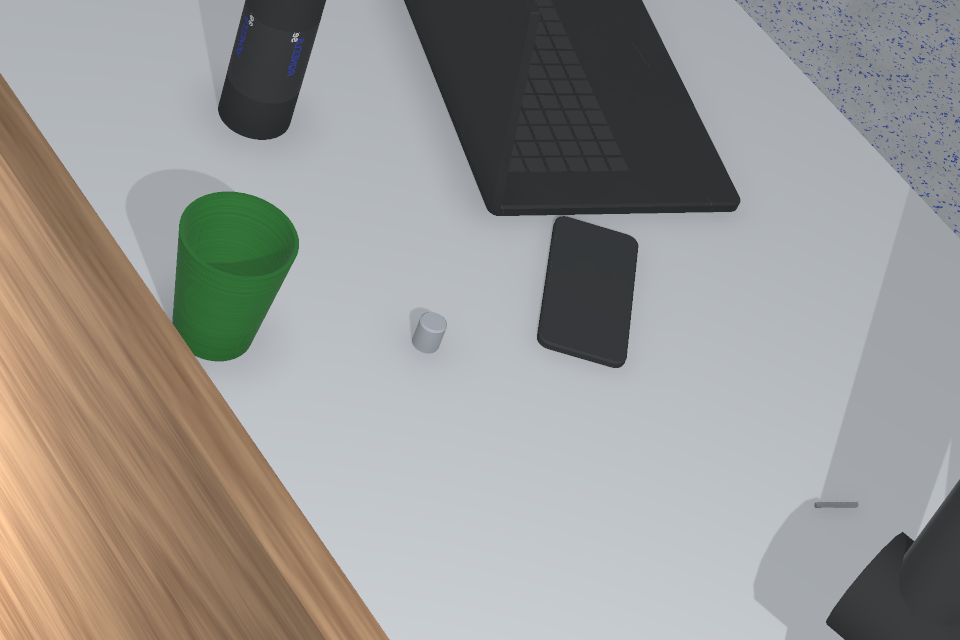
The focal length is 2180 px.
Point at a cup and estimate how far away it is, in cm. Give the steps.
Position in the image: (234, 247)
Edge pixels: (230, 359), (242, 193)
Apparent size = sqrt((242 - 230)^2 + (359 - 193)^2) = 166 px
Physical size: about 12.2 cm
Depth = focal length * physical size / apparent size = 2180 * 12.2 / 166 = 160.2 cm
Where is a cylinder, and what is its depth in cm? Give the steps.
Position in the image: (429, 332)
Edge pixels: (422, 351), (436, 313)
Apparent size = sqrt((436 - 422)^2 + (351 - 313)^2) = 40 px
Physical size: about 3.0 cm
Depth = focal length * physical size / apparent size = 2180 * 3.0 / 40 = 163.5 cm
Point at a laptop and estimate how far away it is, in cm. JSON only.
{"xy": [576, 108], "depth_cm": 187.4}
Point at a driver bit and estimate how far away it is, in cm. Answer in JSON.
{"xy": [835, 504], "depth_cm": 165.5}
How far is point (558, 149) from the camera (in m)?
1.832
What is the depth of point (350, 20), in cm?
189.0
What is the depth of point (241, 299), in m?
1.525
